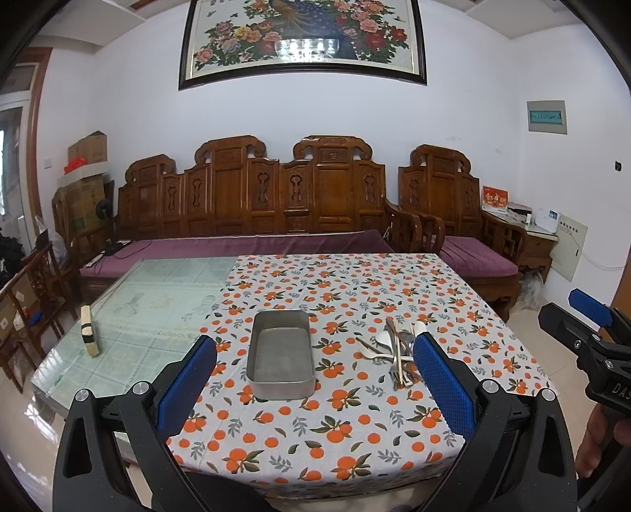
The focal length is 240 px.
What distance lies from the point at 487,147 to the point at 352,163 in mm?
1184

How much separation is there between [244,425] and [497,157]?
2295 millimetres

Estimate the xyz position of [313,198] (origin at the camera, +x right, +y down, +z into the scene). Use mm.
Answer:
(-10, -380, 1559)

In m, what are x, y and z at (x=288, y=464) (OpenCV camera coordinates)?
(-0.040, 0.308, 0.260)

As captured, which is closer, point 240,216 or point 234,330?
point 234,330

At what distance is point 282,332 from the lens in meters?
0.55

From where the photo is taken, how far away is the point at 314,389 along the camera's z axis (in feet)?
1.29

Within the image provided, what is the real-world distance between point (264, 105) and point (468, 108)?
1.55m

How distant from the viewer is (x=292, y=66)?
128.9 centimetres

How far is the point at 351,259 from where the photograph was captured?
3.082 ft

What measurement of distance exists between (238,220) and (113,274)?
2.969 feet

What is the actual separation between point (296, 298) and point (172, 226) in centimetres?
137.4

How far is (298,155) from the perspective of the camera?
1517 millimetres

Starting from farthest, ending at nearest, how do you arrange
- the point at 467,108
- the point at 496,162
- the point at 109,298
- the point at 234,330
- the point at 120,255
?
the point at 496,162 > the point at 467,108 > the point at 120,255 > the point at 109,298 > the point at 234,330

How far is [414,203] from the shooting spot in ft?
5.17

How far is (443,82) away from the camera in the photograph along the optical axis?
4.293ft

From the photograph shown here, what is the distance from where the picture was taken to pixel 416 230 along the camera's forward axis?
102.9 cm

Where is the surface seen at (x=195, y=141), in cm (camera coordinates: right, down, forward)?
(-86.6, -84.4, 147.5)

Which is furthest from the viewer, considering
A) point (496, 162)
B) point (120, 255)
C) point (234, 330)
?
point (496, 162)

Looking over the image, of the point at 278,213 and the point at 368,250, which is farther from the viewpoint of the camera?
the point at 278,213

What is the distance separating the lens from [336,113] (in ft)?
4.72

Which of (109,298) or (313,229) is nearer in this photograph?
(109,298)

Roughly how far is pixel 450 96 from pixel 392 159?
76.6 centimetres
